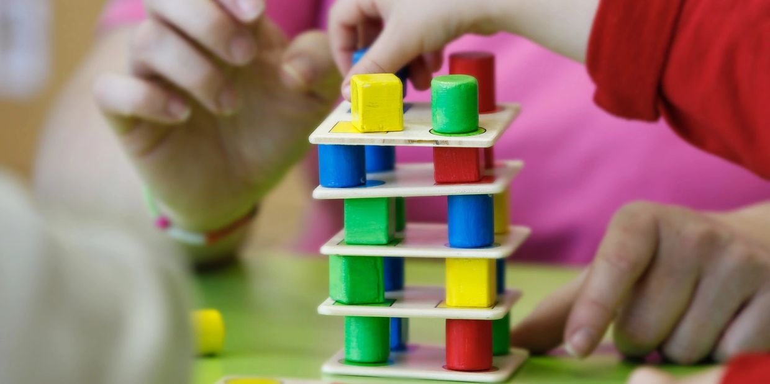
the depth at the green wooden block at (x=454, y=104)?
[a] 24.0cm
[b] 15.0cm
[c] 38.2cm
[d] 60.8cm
[d]
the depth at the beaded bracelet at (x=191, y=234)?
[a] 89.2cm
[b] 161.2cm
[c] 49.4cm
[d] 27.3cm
[a]
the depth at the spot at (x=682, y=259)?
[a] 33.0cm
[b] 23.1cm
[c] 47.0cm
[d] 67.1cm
[d]
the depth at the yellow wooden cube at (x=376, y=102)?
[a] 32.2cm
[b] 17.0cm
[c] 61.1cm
[c]
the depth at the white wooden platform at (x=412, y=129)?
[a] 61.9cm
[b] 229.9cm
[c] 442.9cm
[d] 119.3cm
[a]
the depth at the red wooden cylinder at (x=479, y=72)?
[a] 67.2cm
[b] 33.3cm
[a]
